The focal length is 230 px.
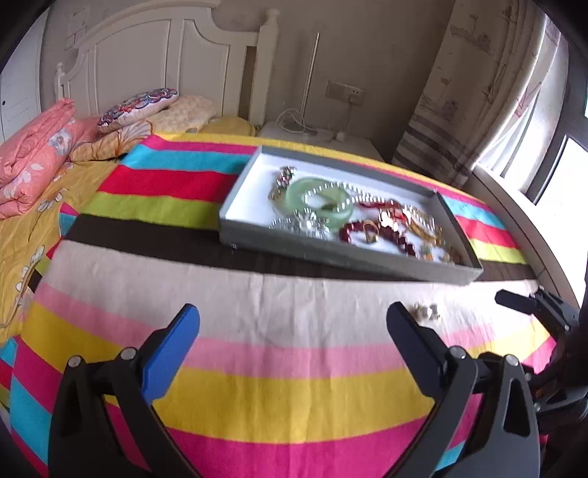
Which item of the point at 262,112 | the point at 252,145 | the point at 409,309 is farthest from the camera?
the point at 262,112

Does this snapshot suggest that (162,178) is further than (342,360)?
Yes

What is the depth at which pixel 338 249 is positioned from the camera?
186 millimetres

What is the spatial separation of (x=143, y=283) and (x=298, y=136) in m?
0.831

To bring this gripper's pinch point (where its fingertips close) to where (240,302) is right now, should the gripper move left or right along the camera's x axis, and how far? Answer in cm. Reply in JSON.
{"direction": "left", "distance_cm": 3.9}

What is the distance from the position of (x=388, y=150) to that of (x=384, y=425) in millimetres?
1194

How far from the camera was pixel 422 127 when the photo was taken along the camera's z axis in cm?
66.9

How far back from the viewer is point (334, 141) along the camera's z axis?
0.869m

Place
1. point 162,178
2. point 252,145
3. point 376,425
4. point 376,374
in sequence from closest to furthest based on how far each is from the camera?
point 376,425 → point 376,374 → point 162,178 → point 252,145

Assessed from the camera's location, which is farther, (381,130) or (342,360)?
(381,130)

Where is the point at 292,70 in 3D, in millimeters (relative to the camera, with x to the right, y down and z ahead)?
(-2, -767, 798)

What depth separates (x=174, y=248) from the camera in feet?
0.617

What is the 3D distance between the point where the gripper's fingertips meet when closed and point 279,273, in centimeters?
6.1

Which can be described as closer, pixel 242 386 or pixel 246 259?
pixel 242 386

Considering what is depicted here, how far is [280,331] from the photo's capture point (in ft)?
0.506

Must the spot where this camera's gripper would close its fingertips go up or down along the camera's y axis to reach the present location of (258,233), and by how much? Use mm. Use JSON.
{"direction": "up", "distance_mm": 42}

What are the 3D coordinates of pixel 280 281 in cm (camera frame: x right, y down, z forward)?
(-1.0, 3.2, 18.5)

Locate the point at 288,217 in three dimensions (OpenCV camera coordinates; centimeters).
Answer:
(-0.4, -2.3, 21.5)

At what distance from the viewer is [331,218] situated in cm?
22.3

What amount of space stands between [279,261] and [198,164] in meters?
0.208

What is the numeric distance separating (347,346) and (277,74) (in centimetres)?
106.7

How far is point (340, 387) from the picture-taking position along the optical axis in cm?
13.0

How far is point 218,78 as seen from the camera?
30.98 inches

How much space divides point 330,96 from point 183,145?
823mm

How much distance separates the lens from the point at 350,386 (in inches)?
5.15

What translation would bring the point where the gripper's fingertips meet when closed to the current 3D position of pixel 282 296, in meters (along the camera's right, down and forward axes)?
(-0.008, 0.008, 0.045)

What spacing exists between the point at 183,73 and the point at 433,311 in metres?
1.213
